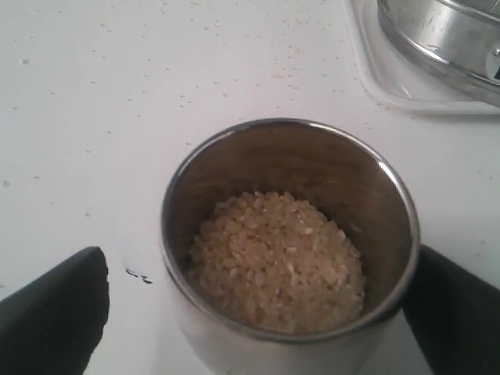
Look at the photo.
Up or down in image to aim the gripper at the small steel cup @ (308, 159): up
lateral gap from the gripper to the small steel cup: right by 1.8 cm
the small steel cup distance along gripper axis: 2.3 cm
